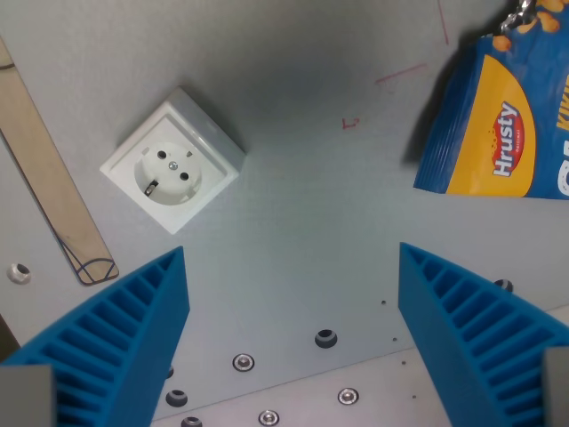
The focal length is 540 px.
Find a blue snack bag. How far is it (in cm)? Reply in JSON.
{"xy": [499, 141], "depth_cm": 32.1}
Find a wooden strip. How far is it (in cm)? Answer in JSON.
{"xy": [38, 160], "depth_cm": 35.7}
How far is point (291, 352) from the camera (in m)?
0.429
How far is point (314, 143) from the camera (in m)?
0.358
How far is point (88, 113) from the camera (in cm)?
34.5
